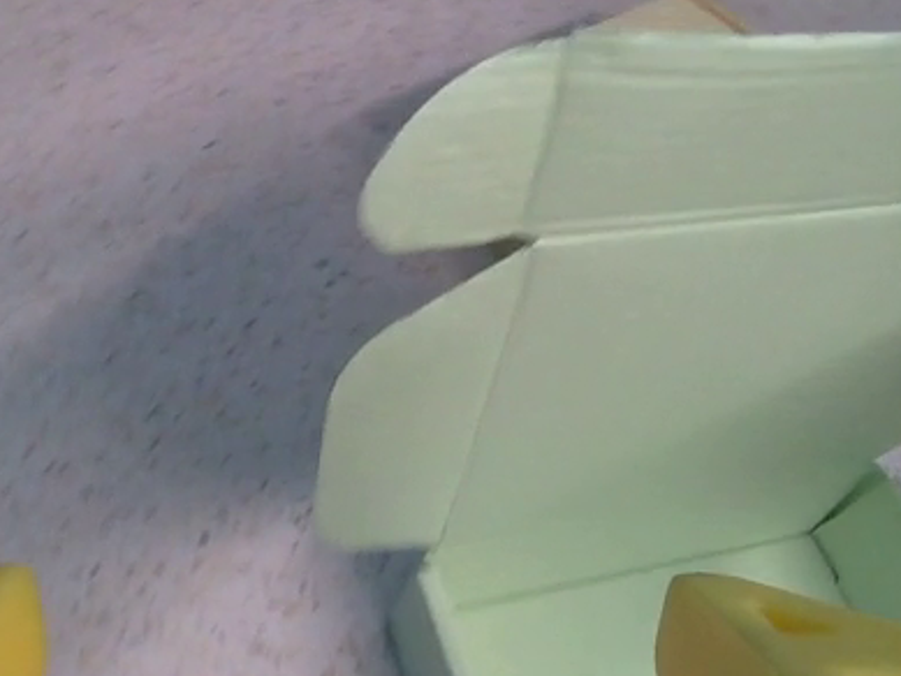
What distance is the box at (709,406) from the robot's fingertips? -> Approx. 150 millimeters
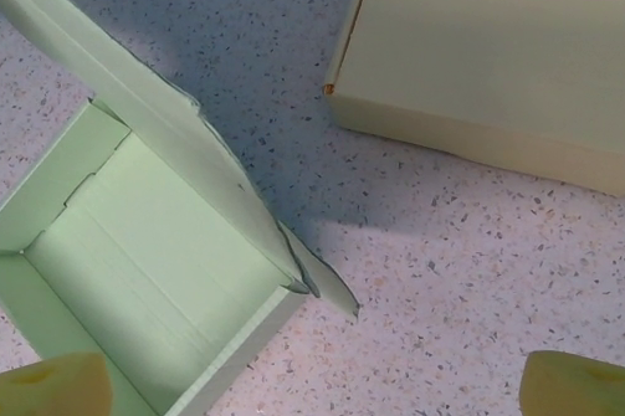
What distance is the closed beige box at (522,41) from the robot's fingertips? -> Approx. 176 millimeters
